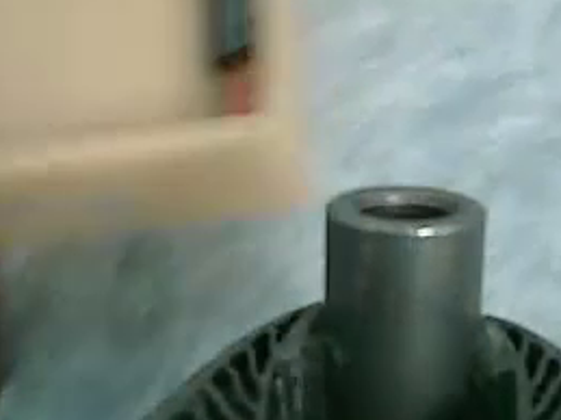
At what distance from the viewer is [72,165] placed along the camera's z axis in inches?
7.63

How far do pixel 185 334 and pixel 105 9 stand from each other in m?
0.085

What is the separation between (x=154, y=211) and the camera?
227 mm

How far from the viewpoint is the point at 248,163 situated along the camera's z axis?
19.9 centimetres

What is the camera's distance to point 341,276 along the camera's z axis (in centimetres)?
11.7

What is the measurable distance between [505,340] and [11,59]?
0.177 metres

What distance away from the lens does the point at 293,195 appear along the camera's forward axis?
8.89 inches

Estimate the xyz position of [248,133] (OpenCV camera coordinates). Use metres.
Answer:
(-0.006, -0.015, 0.188)

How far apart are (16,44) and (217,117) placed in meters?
0.057

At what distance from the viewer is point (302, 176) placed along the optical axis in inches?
8.78

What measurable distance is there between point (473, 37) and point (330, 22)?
0.036 meters

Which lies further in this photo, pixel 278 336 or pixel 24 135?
pixel 24 135

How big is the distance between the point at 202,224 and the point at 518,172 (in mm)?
76

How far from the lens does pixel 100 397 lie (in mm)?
235

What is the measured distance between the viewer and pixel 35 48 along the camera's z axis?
0.847 feet

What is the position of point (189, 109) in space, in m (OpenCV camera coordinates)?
(-0.022, -0.025, 0.245)

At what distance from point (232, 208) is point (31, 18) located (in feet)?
0.251

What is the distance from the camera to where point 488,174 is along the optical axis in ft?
0.744

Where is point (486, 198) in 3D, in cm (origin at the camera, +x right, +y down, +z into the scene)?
(4.8, -0.3, 22.6)

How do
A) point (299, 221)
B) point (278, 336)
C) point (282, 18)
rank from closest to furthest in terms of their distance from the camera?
point (278, 336) → point (282, 18) → point (299, 221)

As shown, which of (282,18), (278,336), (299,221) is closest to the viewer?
(278,336)

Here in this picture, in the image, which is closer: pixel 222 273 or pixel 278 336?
pixel 278 336
